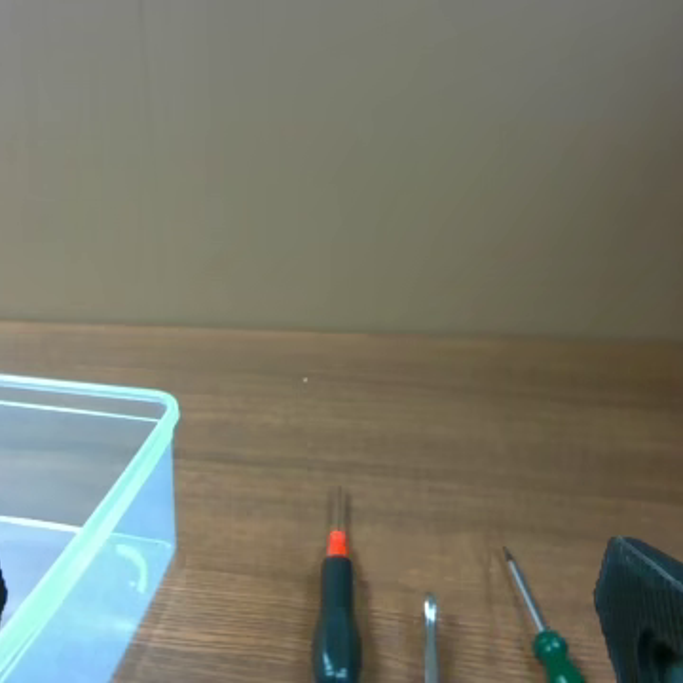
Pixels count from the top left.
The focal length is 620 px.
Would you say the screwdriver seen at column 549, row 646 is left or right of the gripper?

right

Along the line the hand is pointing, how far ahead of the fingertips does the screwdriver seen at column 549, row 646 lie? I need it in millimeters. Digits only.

130

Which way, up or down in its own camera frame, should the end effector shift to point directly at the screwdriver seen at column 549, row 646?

down

